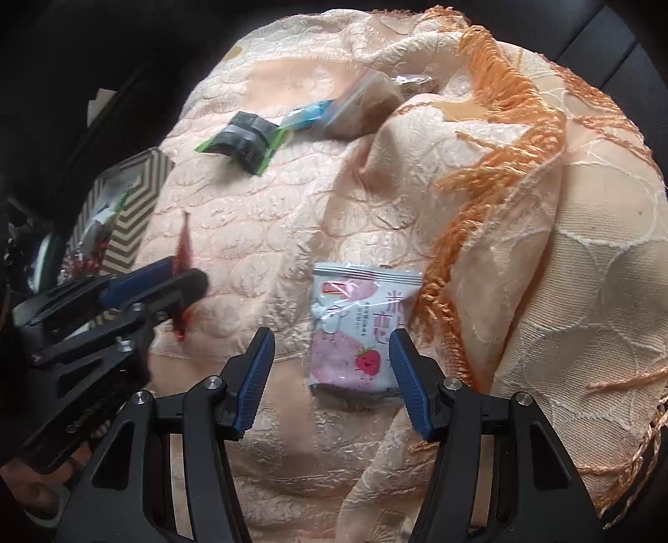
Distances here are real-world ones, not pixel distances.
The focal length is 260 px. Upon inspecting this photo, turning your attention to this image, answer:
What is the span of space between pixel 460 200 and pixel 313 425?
14.2 cm

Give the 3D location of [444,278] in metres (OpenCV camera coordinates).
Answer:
(0.056, 0.003, 0.119)

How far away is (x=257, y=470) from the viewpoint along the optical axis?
0.137m

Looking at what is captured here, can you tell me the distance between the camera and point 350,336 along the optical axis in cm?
13.1

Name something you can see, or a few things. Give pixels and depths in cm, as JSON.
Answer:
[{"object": "orange fringe", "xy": [500, 166], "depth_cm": 6.6}, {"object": "pale strawberry packet", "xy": [358, 330], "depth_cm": 13.1}]

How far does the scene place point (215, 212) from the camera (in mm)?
189

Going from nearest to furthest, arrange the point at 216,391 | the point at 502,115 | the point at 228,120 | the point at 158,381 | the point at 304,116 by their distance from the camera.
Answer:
the point at 216,391
the point at 502,115
the point at 158,381
the point at 304,116
the point at 228,120

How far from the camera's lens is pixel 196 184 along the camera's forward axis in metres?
0.205

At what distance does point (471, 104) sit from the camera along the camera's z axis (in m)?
0.122

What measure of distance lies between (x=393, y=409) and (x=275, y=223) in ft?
0.467

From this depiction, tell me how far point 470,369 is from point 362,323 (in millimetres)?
61

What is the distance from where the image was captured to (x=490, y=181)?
0.069 metres

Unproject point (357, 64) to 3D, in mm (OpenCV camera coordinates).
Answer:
(32, -254, 235)

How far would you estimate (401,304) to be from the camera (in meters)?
0.133

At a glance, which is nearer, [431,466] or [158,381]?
[431,466]

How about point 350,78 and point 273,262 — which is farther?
point 350,78

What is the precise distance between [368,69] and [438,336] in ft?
0.929

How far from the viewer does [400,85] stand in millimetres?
172
